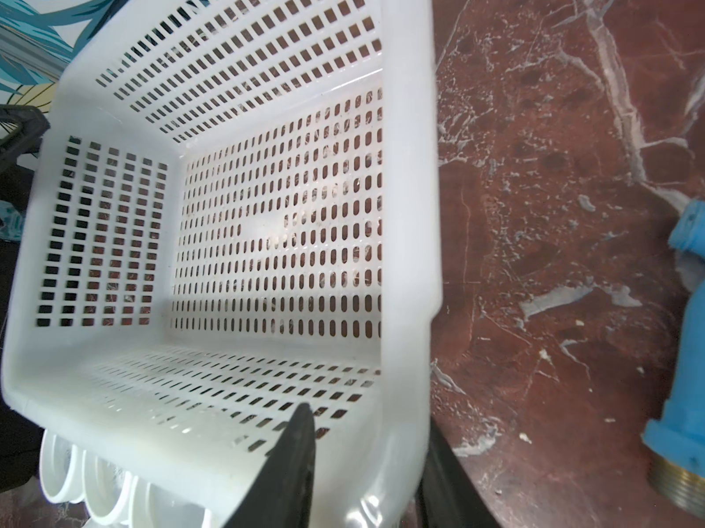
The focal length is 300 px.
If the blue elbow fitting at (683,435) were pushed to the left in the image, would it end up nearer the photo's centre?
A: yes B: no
A
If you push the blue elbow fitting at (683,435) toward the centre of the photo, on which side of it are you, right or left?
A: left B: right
B
